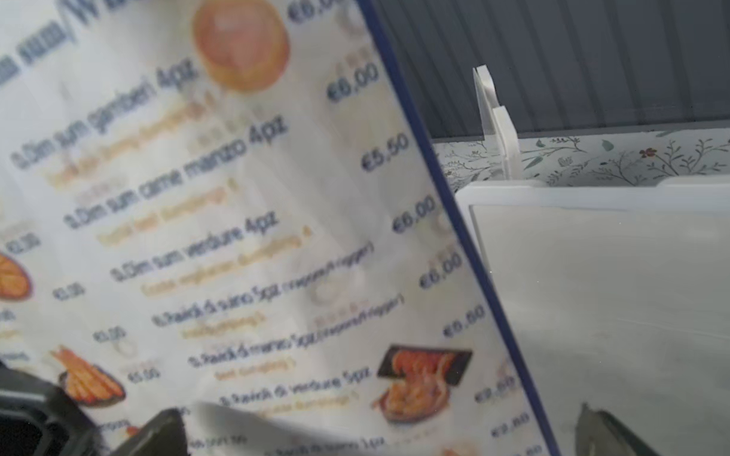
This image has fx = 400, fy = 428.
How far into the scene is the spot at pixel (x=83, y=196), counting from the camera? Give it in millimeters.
about 81 millimetres
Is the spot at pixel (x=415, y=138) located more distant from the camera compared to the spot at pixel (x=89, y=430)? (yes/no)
no
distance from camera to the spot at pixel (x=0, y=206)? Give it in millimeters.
about 86 millimetres
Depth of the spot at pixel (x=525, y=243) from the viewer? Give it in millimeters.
about 229 millimetres
